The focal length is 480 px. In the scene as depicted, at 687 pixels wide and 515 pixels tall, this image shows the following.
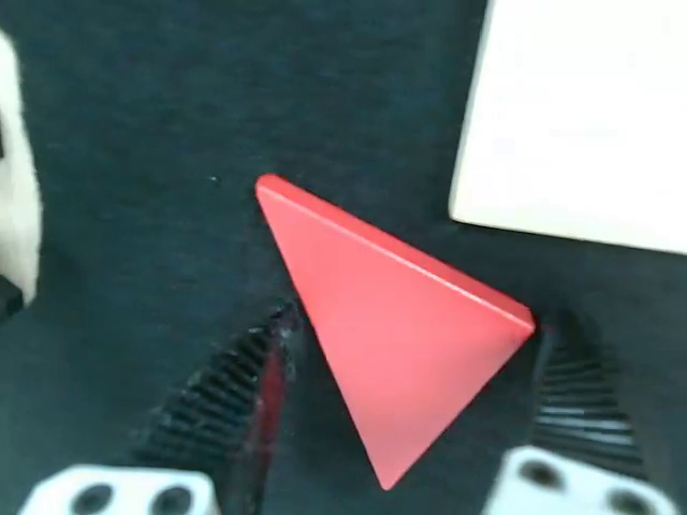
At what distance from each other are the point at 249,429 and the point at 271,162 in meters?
0.057

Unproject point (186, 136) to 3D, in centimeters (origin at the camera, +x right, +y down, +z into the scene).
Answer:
(-3.8, -2.8, 11.1)

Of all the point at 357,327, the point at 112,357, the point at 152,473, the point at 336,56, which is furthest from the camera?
the point at 112,357

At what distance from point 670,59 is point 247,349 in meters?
0.098

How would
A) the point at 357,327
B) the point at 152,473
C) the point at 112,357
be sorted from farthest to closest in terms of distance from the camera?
1. the point at 112,357
2. the point at 357,327
3. the point at 152,473

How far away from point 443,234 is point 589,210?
3.0cm

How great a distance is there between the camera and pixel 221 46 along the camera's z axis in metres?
0.101

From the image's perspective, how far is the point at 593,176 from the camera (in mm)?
96

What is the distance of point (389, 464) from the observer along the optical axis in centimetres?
14.0

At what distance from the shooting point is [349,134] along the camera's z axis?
10.4cm

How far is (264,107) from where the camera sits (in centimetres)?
10.5

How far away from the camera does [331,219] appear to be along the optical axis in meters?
0.110

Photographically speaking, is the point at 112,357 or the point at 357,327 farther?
the point at 112,357

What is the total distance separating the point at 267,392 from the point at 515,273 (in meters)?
0.061

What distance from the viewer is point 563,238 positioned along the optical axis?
0.106m

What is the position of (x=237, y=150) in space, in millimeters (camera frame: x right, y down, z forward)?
(-27, -24, 110)

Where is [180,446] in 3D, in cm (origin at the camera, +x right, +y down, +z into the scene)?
(-3.0, 3.3, 8.4)

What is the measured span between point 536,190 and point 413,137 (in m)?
0.027

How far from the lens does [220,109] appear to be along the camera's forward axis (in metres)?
0.107

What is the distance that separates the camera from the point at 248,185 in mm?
113

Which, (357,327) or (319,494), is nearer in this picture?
(357,327)

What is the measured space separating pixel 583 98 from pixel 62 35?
109 mm

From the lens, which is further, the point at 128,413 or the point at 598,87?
the point at 128,413
